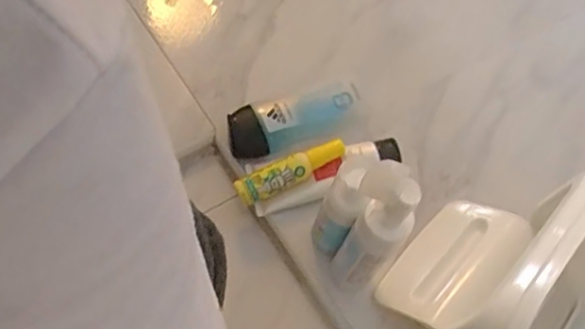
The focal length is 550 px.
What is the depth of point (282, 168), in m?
0.61
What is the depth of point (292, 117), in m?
0.64
